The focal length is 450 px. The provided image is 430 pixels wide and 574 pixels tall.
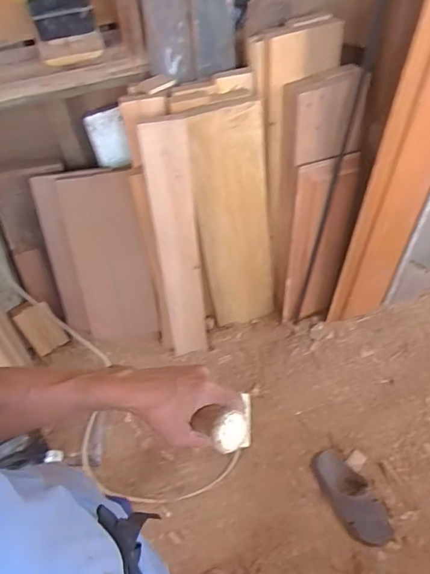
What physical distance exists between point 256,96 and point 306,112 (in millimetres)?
125

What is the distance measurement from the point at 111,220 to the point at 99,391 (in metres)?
0.816

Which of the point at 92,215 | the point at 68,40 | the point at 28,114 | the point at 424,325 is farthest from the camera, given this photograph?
the point at 424,325

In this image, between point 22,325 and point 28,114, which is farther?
point 22,325

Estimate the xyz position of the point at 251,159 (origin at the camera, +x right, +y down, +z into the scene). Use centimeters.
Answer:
(9.1, -31.8, 111.6)

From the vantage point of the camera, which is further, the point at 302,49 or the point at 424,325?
the point at 424,325

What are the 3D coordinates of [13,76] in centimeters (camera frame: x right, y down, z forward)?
(-44.9, -46.8, 99.5)

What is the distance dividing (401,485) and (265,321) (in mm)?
637

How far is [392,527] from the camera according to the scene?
1.252 meters

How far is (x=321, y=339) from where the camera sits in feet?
4.872

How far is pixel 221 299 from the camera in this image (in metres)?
1.477

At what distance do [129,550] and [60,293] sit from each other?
1018 millimetres

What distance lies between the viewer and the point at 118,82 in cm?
107.8

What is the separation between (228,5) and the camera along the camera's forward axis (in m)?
0.987

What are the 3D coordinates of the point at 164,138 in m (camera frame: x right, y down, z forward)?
(-0.110, -0.322, 0.969)

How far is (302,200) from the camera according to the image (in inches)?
47.80

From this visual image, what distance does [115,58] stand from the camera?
1019 mm

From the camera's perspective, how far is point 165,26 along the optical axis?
0.997 metres

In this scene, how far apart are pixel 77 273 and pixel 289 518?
940 mm

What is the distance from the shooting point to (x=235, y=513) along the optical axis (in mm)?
1260

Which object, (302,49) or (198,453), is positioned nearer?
(302,49)

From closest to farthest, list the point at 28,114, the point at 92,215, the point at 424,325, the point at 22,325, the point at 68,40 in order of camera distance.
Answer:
the point at 68,40
the point at 28,114
the point at 92,215
the point at 22,325
the point at 424,325

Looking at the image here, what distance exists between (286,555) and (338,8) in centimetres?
142.0
